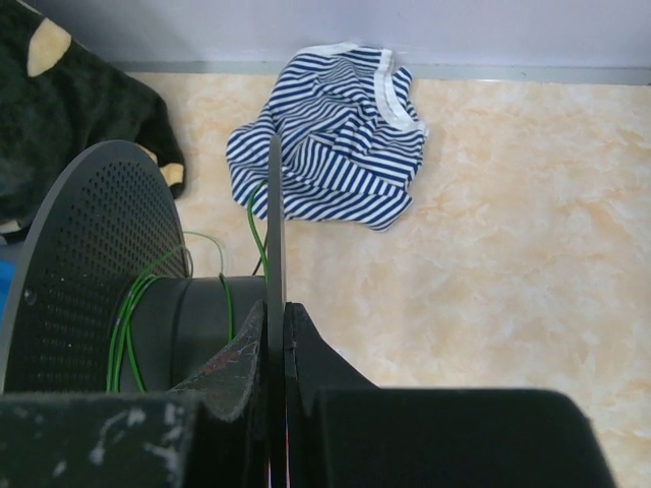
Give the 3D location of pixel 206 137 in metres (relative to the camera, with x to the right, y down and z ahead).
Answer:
(-0.158, -0.141, 0.574)

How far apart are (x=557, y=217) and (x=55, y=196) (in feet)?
1.628

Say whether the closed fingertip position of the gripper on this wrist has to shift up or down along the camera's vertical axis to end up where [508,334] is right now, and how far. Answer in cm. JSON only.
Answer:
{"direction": "down", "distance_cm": 7.3}

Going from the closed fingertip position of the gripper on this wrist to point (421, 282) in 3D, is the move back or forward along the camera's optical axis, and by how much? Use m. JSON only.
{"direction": "forward", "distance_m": 0.342}

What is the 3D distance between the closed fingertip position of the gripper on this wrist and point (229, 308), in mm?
27

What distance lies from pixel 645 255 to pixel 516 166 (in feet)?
0.514

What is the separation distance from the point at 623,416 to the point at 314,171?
0.389 m

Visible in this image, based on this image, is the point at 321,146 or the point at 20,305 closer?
the point at 20,305

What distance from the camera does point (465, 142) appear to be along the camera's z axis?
1.735 feet

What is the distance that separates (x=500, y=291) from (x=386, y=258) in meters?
0.125

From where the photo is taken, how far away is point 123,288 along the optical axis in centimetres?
16.2

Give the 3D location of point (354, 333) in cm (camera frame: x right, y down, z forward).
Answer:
(3.1, 9.8, 48.4)

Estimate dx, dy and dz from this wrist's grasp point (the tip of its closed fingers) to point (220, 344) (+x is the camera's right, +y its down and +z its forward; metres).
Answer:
(-0.024, 0.015, 0.009)

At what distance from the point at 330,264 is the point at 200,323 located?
35.1 cm

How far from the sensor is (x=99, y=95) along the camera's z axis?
50.3 cm

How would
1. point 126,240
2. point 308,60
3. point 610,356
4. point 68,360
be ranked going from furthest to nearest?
point 308,60, point 610,356, point 126,240, point 68,360

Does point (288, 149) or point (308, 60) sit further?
point (308, 60)

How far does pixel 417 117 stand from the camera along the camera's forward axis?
1.740ft

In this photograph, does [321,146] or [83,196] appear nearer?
[83,196]

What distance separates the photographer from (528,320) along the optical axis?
0.467 meters

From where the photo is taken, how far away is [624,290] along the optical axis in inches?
18.28

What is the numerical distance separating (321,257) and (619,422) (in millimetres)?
333

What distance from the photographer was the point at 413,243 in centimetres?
50.3

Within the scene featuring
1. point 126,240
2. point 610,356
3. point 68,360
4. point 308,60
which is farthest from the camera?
point 308,60

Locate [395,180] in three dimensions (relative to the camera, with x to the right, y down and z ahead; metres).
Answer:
(0.075, -0.069, 0.488)

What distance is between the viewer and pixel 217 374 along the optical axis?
8.2 cm

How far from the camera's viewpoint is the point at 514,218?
1.632 feet
